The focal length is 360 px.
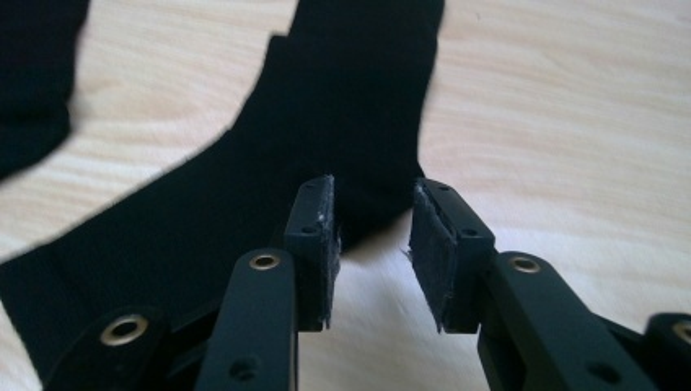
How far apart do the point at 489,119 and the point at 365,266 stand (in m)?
0.09

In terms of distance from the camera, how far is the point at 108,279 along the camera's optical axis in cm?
10.4

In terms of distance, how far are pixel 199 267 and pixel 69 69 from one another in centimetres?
15.5

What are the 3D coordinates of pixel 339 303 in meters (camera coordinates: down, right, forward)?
(0.038, -0.002, 0.124)

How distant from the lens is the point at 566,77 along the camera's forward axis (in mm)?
181

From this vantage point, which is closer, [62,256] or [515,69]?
[62,256]

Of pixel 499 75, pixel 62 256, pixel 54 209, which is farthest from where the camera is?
pixel 499 75

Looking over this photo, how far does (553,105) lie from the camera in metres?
0.17

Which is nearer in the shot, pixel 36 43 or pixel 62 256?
pixel 62 256

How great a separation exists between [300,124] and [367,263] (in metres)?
0.07

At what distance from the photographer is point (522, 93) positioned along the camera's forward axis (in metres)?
0.17

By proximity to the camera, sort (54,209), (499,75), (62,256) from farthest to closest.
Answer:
(499,75), (54,209), (62,256)

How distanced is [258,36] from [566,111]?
166mm

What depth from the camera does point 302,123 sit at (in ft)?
0.51

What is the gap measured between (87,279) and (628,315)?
17.5cm

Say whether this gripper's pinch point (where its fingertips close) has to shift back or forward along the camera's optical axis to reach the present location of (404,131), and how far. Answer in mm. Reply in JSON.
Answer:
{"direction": "forward", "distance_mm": 48}

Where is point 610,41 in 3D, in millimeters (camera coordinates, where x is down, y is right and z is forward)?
(-86, 149, 197)

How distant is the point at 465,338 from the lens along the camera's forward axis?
0.385 feet

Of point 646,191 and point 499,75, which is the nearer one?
point 646,191

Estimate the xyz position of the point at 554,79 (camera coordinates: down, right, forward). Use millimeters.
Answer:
(-60, 108, 181)

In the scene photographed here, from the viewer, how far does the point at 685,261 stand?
0.13 metres

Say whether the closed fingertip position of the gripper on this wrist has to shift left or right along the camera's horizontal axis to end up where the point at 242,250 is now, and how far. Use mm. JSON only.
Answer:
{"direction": "left", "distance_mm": 42}

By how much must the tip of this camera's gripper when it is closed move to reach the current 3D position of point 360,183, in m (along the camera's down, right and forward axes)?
(-0.011, -0.003, 0.017)

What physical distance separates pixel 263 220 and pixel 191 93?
95mm

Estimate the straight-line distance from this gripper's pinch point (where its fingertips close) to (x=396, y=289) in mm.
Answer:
32

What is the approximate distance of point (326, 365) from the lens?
0.11m

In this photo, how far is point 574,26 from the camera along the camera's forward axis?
204mm
